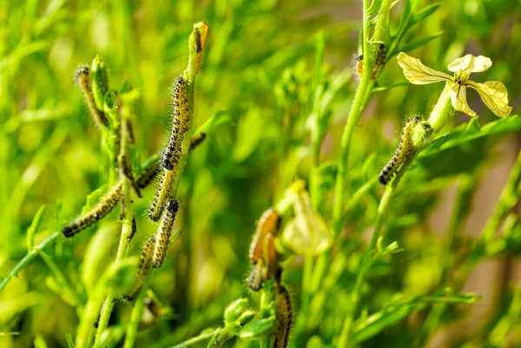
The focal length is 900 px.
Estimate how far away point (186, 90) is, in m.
0.20
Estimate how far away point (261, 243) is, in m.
0.20
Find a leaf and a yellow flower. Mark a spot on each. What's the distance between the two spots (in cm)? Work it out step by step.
Leaf: at (34, 228), depth ≈ 23.4 cm
Yellow flower: at (460, 82), depth ≈ 22.3 cm
Gap across the image ≈ 11.5 cm
Depth gap = 23.4 − 22.3 = 1.1 cm
Distance = √(gap across the image² + depth gap²) = √(11.5² + 1.1²) = 11.6 cm
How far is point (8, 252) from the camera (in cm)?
30.3
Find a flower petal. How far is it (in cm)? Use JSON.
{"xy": [419, 70], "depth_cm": 22.2}
